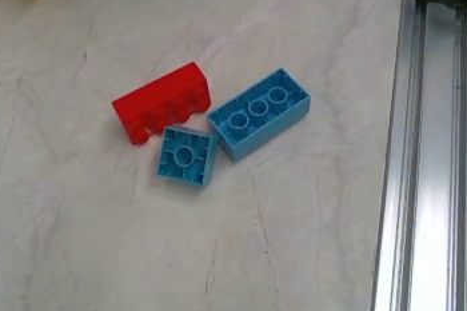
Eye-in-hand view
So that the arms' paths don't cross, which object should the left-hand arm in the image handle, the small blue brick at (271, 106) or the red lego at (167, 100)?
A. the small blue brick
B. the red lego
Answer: B. the red lego
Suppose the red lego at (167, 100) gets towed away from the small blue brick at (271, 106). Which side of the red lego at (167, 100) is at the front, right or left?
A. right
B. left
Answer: B. left
